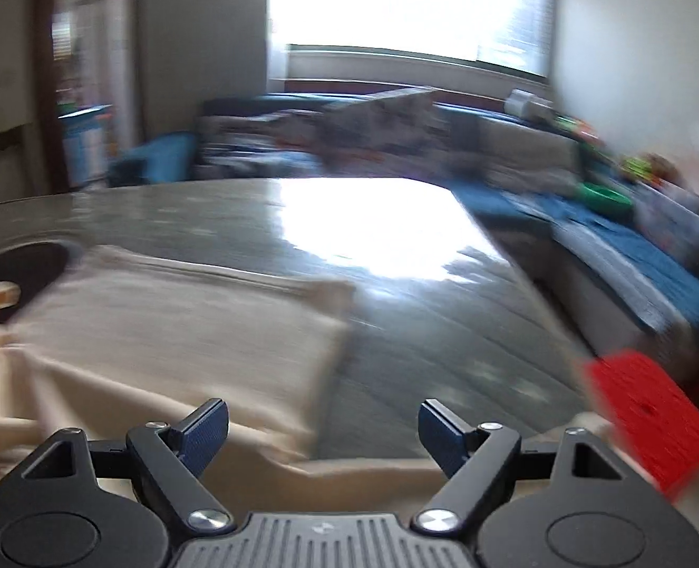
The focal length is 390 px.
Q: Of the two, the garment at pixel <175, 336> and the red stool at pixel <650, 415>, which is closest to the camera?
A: the garment
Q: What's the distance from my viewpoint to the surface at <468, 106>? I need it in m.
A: 2.347 m
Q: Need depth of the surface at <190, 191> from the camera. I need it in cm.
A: 57.5 cm
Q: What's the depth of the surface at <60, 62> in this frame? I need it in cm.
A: 176.8 cm
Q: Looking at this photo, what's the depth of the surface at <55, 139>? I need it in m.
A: 1.949 m
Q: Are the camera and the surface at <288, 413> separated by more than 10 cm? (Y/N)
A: Y
